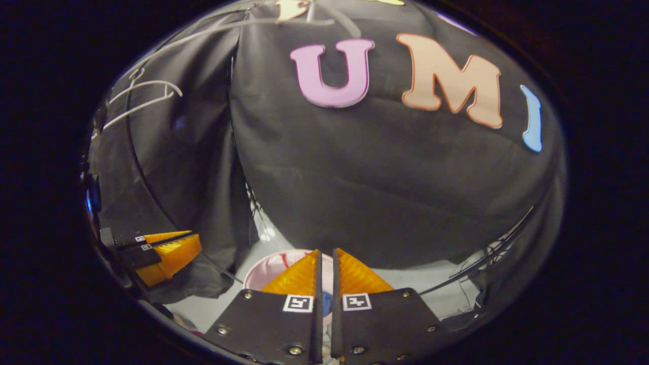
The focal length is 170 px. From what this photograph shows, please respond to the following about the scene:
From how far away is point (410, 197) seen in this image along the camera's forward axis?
1.631 feet

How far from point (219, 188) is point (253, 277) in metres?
0.48

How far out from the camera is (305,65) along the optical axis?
1.226ft

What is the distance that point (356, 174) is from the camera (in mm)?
534

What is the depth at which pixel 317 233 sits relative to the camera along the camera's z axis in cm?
78.9

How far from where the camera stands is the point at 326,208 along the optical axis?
2.180 ft

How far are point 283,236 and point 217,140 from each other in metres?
0.74

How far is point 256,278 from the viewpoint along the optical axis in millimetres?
465

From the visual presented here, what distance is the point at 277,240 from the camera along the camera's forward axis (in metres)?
0.95

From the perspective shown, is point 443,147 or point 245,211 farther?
point 245,211

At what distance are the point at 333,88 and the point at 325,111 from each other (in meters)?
0.09

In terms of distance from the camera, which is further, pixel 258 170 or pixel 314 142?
pixel 258 170

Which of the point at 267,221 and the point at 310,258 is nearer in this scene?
the point at 310,258

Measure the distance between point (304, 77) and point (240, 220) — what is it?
0.82 meters

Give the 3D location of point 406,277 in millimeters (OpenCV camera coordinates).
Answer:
(497, 639, 764)

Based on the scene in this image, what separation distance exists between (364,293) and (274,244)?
99.8 cm

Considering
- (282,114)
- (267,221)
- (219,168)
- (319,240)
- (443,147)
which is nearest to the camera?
(443,147)

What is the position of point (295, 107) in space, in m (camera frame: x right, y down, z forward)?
(-0.102, -0.303, 0.485)

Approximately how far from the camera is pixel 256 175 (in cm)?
71.4

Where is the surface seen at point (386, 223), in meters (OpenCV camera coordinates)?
(0.243, 0.170, 0.602)

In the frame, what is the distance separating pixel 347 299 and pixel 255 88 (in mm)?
704

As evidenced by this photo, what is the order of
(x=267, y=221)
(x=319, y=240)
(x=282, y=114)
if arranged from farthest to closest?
(x=267, y=221) → (x=319, y=240) → (x=282, y=114)

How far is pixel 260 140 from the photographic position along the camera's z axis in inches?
23.73
